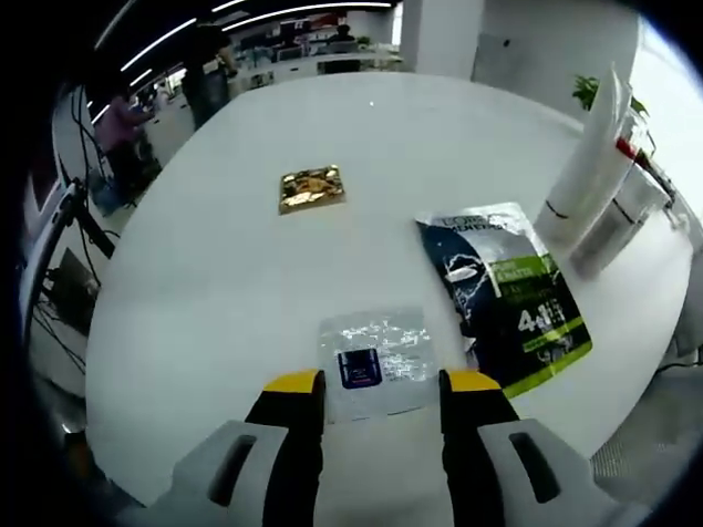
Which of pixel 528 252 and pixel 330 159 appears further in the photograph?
pixel 330 159

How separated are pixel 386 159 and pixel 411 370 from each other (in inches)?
8.71

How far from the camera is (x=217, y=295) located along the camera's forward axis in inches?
6.23

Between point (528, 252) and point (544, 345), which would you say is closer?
point (544, 345)

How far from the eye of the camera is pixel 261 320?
0.476ft

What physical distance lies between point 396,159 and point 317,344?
215 mm

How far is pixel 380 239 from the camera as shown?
178mm

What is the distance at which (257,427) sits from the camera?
0.186 feet

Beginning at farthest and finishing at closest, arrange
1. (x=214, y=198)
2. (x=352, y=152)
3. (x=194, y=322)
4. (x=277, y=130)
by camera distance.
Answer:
(x=277, y=130)
(x=352, y=152)
(x=214, y=198)
(x=194, y=322)

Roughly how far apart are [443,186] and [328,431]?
230 mm

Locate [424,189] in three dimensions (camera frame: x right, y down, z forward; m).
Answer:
(0.070, -0.072, 0.213)

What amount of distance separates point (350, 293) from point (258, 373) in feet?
0.260

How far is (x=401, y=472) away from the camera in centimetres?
8.5

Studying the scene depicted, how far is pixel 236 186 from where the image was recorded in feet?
0.793

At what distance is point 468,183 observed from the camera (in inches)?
8.65

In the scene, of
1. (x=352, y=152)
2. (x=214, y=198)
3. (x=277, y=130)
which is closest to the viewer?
(x=214, y=198)

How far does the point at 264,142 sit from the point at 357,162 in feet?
0.567

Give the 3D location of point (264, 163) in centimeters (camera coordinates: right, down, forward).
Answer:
(-11.4, -12.8, 26.6)

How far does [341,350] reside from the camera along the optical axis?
13.1cm

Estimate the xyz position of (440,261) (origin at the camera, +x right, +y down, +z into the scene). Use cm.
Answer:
(6.3, -0.1, 15.8)

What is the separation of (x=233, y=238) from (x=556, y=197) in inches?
11.47

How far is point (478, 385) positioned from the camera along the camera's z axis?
76 mm

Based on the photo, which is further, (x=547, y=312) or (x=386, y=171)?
(x=386, y=171)
